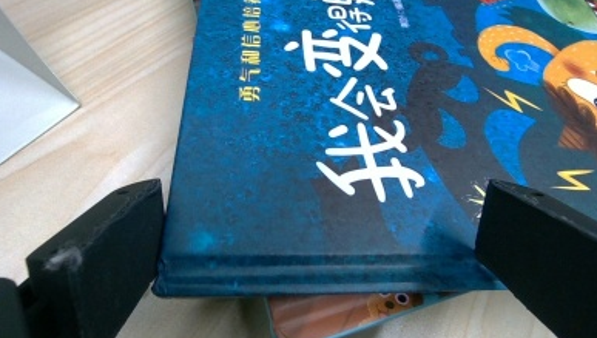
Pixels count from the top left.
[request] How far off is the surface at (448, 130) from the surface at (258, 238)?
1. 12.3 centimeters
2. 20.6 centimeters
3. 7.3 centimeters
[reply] 3.
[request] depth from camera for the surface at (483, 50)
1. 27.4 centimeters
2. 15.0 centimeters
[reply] 2.
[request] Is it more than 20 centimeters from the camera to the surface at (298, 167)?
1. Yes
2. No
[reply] 2.
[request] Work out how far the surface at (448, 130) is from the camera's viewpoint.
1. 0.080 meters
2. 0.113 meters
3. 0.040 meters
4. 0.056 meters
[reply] 2.
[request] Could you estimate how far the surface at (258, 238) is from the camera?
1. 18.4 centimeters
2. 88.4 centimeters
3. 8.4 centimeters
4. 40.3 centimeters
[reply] 3.
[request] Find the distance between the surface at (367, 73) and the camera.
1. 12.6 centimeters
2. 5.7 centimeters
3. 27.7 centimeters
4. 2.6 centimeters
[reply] 1.
